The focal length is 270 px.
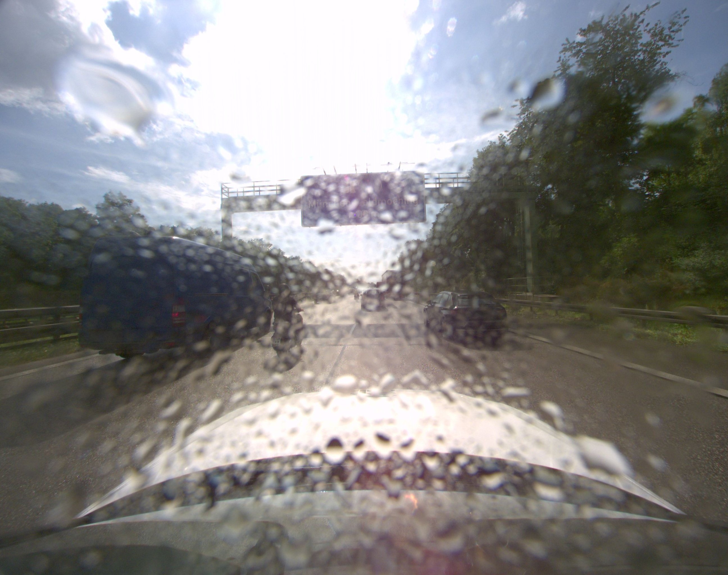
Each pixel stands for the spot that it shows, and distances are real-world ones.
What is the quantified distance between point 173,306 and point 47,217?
73.5m

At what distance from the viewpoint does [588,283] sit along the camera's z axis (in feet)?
50.4

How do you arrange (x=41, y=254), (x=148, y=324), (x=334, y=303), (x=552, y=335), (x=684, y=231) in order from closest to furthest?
(x=148, y=324) < (x=552, y=335) < (x=684, y=231) < (x=334, y=303) < (x=41, y=254)

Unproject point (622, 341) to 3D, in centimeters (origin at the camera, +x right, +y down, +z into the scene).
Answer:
(663, 145, 713)

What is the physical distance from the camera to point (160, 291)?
16.0ft

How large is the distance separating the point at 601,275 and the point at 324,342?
1676 cm

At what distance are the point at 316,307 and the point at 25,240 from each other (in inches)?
2258

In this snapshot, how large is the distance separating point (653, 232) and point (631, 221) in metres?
1.20

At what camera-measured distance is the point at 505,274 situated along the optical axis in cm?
2611

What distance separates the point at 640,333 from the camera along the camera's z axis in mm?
8099

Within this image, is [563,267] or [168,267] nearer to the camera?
[168,267]

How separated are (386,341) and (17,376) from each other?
757 cm

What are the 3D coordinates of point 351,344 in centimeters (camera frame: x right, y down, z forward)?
(-49, 158, 747)

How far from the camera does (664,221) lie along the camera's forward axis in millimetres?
13856

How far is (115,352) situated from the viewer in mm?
4752

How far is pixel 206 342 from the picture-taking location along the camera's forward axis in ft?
20.1

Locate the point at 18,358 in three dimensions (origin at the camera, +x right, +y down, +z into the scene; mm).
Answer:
(-7628, 1572, 5935)

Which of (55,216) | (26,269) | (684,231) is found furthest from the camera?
(55,216)

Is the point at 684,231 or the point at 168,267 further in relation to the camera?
the point at 684,231

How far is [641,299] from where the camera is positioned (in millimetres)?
11458

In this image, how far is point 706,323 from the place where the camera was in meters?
6.78

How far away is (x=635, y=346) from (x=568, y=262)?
13735 millimetres

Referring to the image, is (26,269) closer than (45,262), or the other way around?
(45,262)
